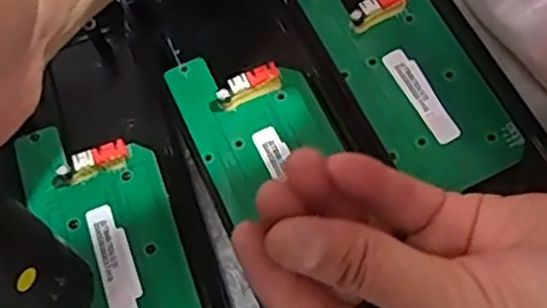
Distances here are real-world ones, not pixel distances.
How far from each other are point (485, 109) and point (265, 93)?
0.310ft

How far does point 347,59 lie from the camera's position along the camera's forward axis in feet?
0.969

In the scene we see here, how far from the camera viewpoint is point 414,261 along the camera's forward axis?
0.571 feet

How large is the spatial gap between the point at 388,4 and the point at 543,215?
0.138 meters

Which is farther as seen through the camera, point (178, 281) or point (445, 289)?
point (178, 281)

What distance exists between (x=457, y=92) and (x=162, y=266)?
0.142m

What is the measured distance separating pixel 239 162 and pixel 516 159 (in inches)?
4.49

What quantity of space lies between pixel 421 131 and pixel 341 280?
0.115 m

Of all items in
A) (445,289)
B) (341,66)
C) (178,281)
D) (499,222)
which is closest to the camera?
(445,289)

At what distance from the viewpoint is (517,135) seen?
270 millimetres

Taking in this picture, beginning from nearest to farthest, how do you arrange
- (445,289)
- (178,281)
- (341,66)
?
(445,289)
(178,281)
(341,66)

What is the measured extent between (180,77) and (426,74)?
0.108 m

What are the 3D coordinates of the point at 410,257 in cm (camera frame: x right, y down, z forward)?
(3.7, 2.8, 17.5)

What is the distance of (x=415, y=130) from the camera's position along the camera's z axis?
27.8cm

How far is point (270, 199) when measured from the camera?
0.606ft

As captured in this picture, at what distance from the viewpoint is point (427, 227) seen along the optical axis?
204 mm

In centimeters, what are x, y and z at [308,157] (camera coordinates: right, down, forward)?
(1.0, 0.1, 18.3)

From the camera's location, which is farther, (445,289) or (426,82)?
(426,82)

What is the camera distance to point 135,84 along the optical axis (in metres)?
0.303

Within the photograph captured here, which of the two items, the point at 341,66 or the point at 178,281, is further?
the point at 341,66

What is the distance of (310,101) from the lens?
0.948 feet

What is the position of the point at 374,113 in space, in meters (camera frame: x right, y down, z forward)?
(0.044, -0.017, 0.285)

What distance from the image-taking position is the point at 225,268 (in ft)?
0.903
